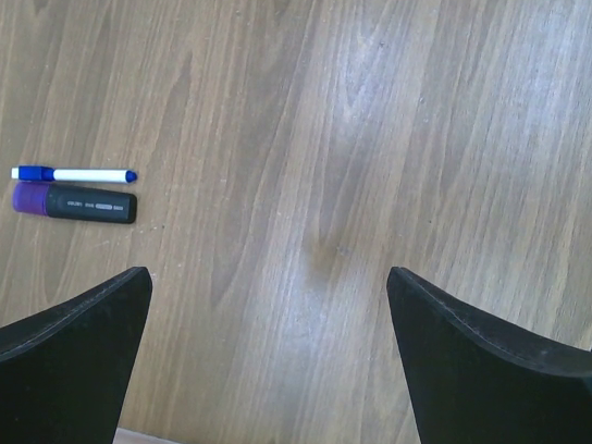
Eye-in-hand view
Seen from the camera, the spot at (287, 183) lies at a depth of 12 in.
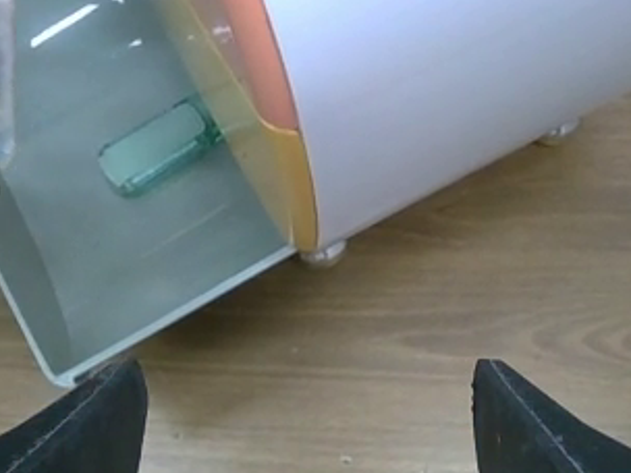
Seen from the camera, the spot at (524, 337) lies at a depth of 14 in.
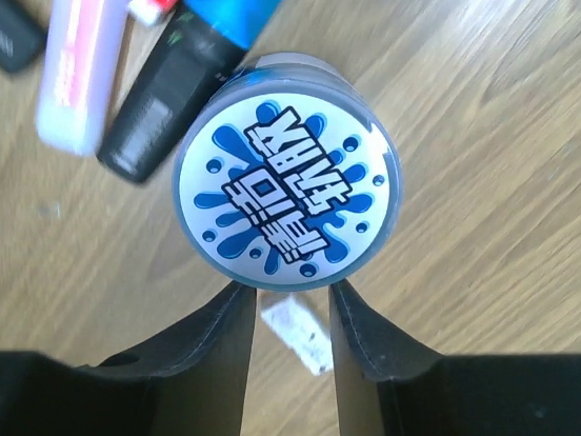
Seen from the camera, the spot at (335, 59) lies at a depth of 6 in.
